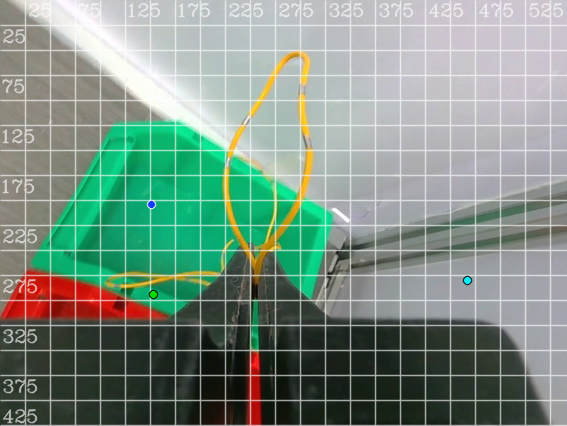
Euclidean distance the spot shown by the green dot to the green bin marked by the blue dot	0.11 metres
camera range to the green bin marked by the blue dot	0.31 metres
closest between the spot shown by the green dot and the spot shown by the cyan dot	the spot shown by the green dot
